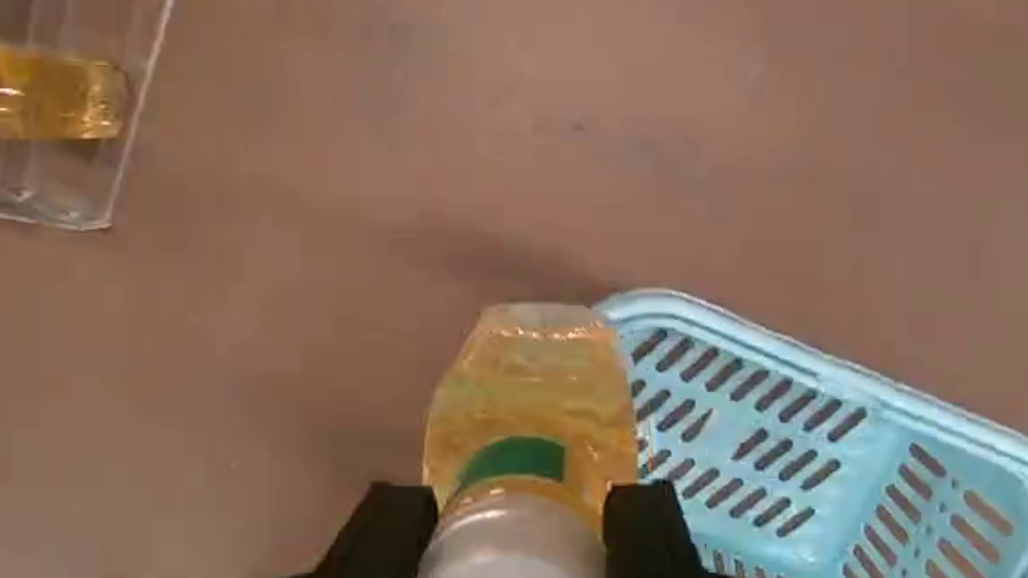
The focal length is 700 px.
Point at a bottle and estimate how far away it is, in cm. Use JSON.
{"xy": [42, 93], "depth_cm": 46.7}
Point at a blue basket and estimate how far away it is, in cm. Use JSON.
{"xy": [841, 490], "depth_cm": 58.0}
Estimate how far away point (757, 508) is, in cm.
58.8
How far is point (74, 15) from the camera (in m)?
0.537
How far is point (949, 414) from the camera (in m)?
0.381
